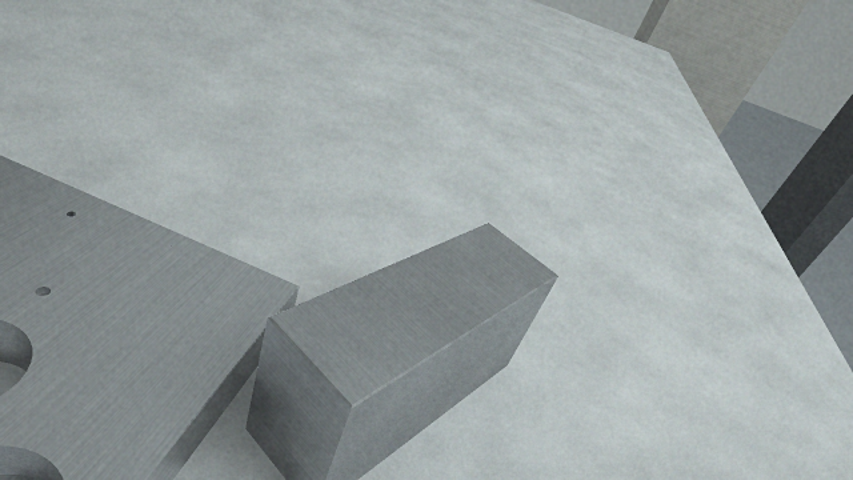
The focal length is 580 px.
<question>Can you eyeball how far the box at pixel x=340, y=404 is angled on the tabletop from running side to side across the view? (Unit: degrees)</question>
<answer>47°</answer>
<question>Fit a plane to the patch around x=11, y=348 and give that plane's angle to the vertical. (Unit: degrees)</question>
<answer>0°</answer>
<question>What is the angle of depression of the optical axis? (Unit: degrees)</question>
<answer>34°</answer>
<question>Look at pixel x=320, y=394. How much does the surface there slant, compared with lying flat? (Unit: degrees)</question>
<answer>90°</answer>
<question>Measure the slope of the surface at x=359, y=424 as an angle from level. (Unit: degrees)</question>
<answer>90°</answer>
